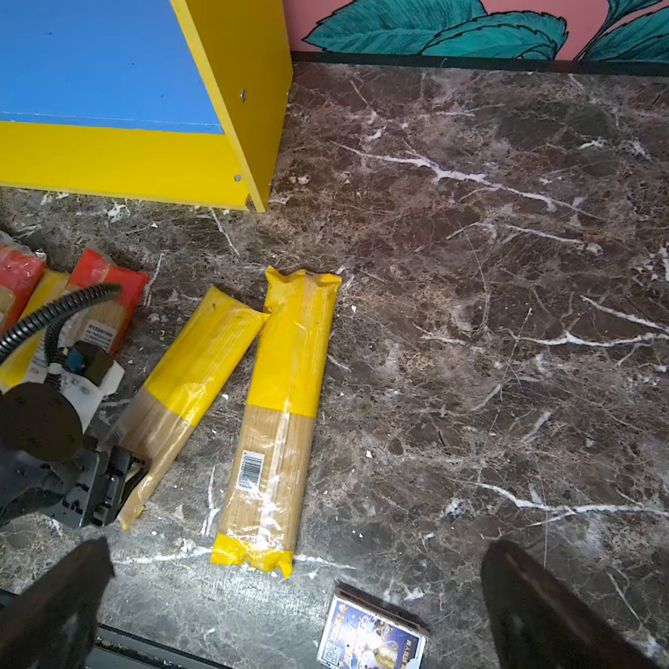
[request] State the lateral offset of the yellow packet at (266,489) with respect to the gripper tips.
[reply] Left by 3.0 cm
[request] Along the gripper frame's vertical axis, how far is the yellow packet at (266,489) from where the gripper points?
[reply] Down by 21.7 cm
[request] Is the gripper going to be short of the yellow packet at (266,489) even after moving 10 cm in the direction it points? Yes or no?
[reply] Yes
